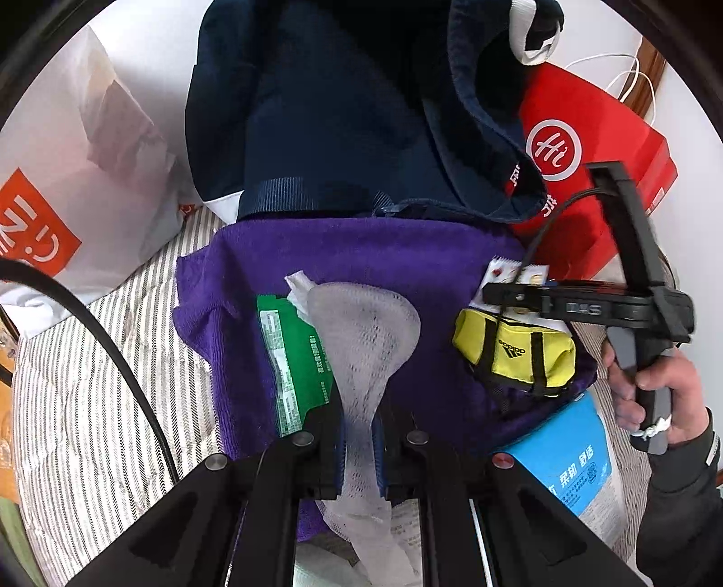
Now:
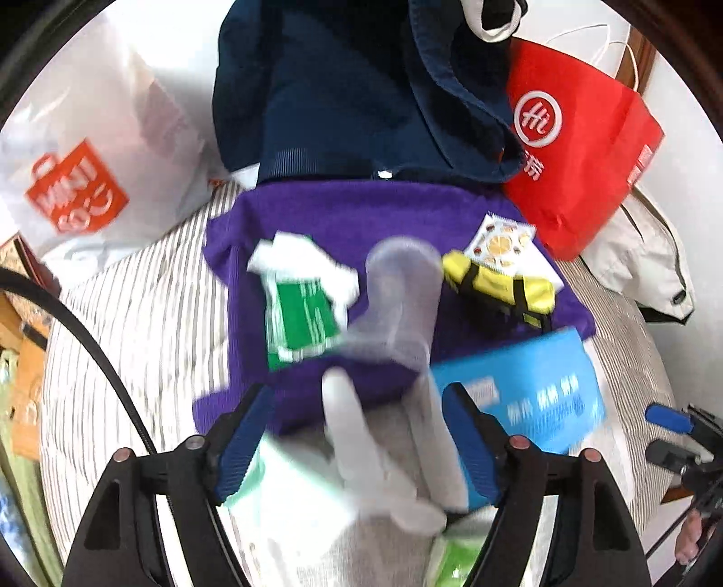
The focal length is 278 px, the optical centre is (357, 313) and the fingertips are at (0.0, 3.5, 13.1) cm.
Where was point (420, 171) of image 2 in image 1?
[427, 207]
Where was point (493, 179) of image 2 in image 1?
[506, 218]
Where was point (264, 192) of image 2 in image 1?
[246, 228]
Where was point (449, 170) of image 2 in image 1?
[460, 207]
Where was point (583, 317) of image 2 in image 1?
[591, 369]
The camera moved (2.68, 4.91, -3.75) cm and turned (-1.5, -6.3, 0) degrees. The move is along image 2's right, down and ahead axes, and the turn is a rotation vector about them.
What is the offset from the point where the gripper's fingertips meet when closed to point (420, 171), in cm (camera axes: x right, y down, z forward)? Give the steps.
In image 1: (427, 207)
Lens distortion: significant, but it mostly cancels in the depth
Corrected for the turn = (427, 207) rotated by (1.5, 6.3, 0) degrees = (462, 195)
Parallax in x = 462 - 420 = 42 px
Pixels from centre = 462 - 357 = 105 px
Depth = (focal length × move right - pixels from centre × move ahead) / parallax = (278 × 2.68 - 105 × (-3.75)) / 42 = (745.04 - (-393.75)) / 42 = 1138.79 / 42 = 27.1 cm
Right of the camera ≈ 6.9 cm
Down from the camera ≈ -15.6 cm
From the fingertips = (right, down, depth) - fingertips = (6.9, -15.6, 27.1) - (0.0, 3.5, 13.1) = (6.9, -19.1, 14.0) cm
Between the fingers? no
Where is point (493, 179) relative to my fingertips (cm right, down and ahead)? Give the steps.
In image 1: (506, 218)
Lens distortion: significant, but it mostly cancels in the depth
Corrected for the turn = (506, 218) rotated by (1.5, 6.3, 0) degrees = (550, 203)
Parallax in x = 550 - 493 = 57 px
Pixels from centre = 550 - 357 = 193 px
Depth = (focal length × move right - pixels from centre × move ahead) / parallax = (278 × 2.68 - 193 × (-3.75)) / 57 = (745.04 - (-723.75)) / 57 = 1468.79 / 57 = 25.8 cm
Right of the camera ≈ 15.3 cm
Down from the camera ≈ -15.2 cm
From the fingertips = (right, down, depth) - fingertips = (15.3, -15.2, 25.8) - (0.0, 3.5, 13.1) = (15.3, -18.7, 12.7) cm
Between the fingers? no
